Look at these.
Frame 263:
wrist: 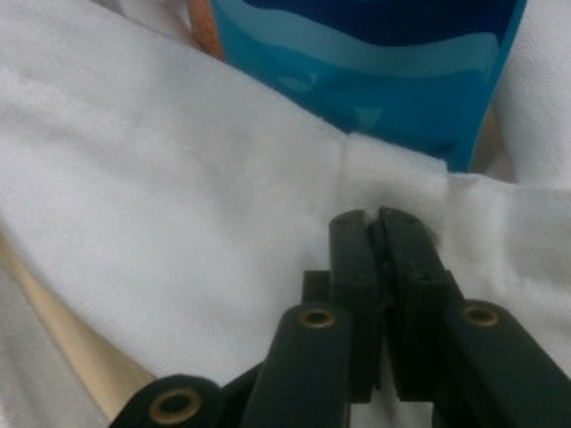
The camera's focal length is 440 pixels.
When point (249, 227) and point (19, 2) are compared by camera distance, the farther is point (19, 2).
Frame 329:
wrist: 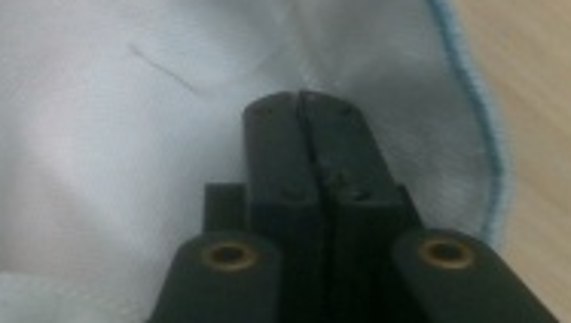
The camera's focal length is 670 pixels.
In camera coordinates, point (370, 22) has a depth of eleven centimetres.
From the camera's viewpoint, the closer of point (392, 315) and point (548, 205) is point (392, 315).
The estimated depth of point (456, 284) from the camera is seven centimetres.
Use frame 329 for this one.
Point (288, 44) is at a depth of thirteen centimetres.
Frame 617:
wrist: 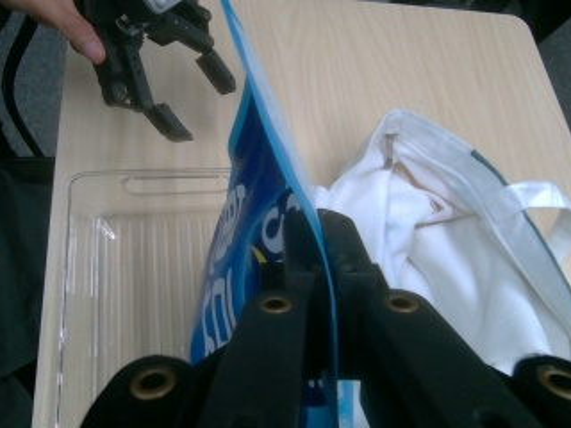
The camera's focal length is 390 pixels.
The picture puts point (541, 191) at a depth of thirty-three centimetres.
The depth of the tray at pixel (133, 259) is thirty-four centimetres.
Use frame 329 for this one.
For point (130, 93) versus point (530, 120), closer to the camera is point (130, 93).
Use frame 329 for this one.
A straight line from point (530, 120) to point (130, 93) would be nine centimetres long.
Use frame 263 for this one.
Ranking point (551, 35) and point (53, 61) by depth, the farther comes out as point (53, 61).
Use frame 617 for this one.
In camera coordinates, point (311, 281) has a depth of eight centimetres.
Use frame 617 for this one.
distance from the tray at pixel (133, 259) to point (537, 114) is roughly fifty-one centimetres
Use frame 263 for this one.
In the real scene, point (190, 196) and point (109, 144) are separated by four centimetres, point to point.
